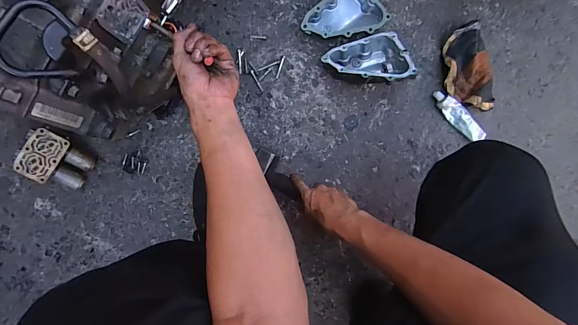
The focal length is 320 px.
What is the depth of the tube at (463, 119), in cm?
66.8
